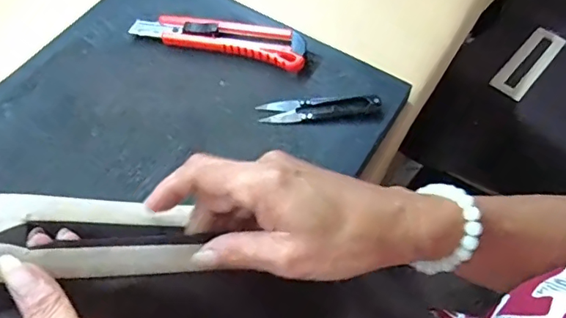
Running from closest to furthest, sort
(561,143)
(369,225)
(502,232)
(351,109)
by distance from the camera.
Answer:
(369,225) → (502,232) → (351,109) → (561,143)

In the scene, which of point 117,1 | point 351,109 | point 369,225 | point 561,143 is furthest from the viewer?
point 561,143

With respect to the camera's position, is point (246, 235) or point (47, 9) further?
point (47, 9)

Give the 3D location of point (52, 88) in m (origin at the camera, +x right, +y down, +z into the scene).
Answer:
(-0.193, -0.059, 0.427)

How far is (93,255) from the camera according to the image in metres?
0.250

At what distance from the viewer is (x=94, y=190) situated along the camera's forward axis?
0.380 metres

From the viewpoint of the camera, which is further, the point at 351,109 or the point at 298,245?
the point at 351,109

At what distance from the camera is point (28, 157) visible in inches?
15.52

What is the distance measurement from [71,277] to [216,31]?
0.870 ft

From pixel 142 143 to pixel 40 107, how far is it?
0.305 ft

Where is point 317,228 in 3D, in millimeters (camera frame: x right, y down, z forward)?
(16, 33, 243)

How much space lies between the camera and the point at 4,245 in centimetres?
23.2

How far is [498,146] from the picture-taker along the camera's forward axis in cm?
72.4

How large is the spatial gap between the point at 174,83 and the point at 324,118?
0.438ft

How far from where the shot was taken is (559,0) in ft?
2.698

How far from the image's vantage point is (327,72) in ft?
1.463

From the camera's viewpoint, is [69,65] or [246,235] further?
[69,65]

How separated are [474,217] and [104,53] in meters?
0.341

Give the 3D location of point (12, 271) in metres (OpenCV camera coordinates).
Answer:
(-0.121, 0.050, 0.228)

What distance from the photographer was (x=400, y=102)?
430 millimetres

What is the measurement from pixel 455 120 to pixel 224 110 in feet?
1.392

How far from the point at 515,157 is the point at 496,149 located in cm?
2.8

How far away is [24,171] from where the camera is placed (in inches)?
15.22
